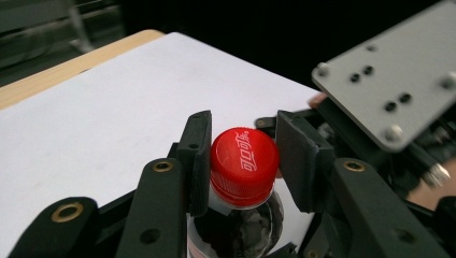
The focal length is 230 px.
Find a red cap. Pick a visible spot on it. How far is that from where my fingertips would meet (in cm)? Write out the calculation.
Where the fingertips would meet: at (249, 142), depth ≈ 11.2 cm
Red cap: at (244, 163), depth ≈ 9.5 cm
Forward = object depth − fingertip depth = 9.5 − 11.2 = -1.7 cm
Right of the fingertips ≈ -0.4 cm
Down from the fingertips ≈ 0.8 cm
Total distance = √(forward² + right² + down²) = √((-1.7)² + (-0.4)² + 0.8²) = 1.9 cm
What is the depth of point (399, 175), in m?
0.13
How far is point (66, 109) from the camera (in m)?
0.40
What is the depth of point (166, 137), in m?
0.38
